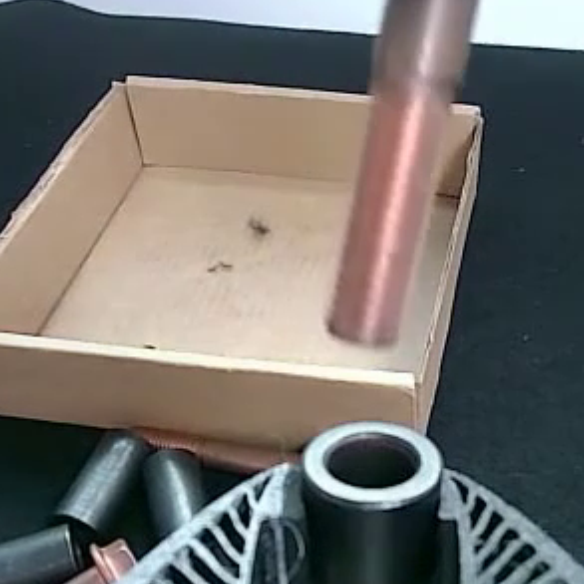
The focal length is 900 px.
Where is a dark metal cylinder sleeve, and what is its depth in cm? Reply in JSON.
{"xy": [367, 579], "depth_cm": 12.0}
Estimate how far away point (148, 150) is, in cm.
41.7
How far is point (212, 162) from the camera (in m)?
0.419
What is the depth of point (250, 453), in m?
0.306
